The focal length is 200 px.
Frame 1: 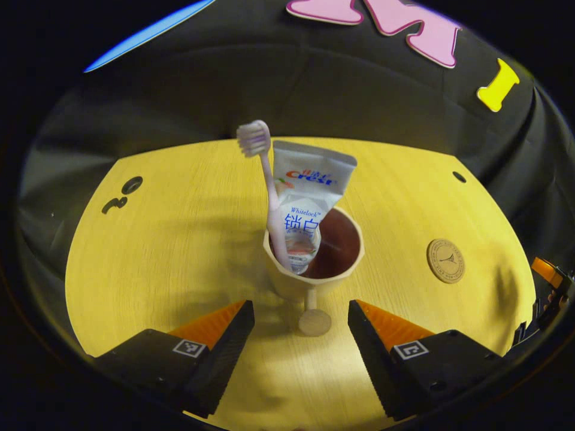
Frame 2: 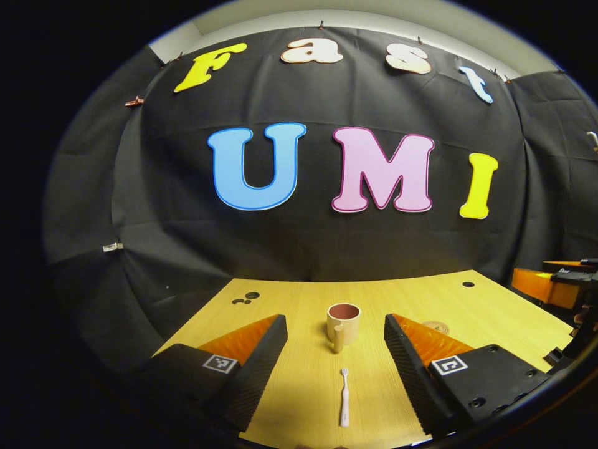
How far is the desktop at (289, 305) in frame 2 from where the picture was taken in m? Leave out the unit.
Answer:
0.585
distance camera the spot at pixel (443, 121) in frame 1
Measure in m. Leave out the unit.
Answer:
0.310
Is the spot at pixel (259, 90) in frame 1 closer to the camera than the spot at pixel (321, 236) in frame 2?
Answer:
Yes.
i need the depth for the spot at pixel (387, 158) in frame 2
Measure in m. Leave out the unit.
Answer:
0.558
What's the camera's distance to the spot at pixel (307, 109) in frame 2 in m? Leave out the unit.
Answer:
0.541
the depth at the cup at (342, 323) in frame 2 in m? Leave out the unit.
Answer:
0.366
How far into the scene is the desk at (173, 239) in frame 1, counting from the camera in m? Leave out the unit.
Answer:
0.226
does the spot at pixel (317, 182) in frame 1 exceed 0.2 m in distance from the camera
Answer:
No.
